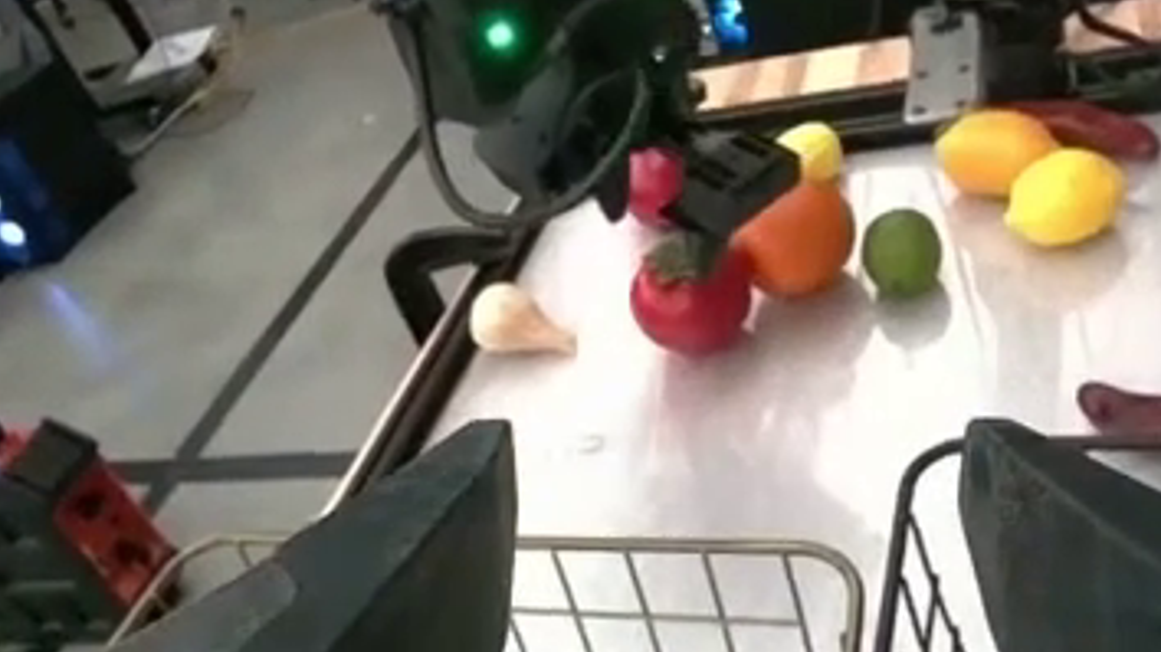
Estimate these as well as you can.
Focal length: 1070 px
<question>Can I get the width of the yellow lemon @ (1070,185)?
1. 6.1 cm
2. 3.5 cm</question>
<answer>1</answer>
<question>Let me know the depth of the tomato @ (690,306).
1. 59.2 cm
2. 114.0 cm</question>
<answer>1</answer>
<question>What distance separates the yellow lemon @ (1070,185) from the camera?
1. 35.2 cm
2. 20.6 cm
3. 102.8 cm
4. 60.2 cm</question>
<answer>4</answer>
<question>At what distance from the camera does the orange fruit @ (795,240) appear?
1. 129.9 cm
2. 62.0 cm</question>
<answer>2</answer>
